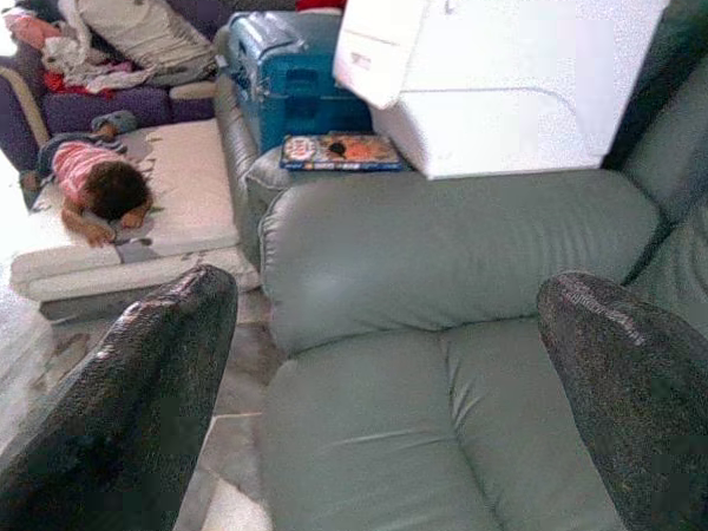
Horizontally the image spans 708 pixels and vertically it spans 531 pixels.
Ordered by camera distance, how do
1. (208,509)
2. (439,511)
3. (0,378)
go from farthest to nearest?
(0,378)
(208,509)
(439,511)

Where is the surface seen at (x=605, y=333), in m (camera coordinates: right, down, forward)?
(0.041, 0.011, 0.078)

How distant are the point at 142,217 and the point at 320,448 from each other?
0.996 metres

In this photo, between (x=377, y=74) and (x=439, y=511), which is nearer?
(x=439, y=511)

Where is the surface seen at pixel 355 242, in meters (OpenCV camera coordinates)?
(0.002, -0.031, 0.646)

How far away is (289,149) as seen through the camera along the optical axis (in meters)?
0.811

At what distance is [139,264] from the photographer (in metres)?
1.289

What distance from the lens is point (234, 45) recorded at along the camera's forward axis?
1272 mm

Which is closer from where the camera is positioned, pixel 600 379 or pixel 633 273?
pixel 600 379

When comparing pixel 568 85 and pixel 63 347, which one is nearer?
pixel 568 85

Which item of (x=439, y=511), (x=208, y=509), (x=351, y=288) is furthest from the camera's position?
(x=208, y=509)

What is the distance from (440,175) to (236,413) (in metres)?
0.725

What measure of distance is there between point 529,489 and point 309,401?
270mm

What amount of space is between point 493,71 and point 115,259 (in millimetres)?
1054

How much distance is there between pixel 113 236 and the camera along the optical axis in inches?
49.76

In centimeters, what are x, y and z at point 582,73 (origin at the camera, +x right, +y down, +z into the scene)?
(33.7, -28.3, 70.6)

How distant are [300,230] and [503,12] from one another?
395 mm

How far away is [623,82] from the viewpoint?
0.731 m

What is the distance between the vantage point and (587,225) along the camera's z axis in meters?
0.720

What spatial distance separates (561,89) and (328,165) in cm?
36.9

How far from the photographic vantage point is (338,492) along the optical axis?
1.719ft

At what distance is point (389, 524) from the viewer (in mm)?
493

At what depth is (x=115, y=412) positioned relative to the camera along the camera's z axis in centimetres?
5.8
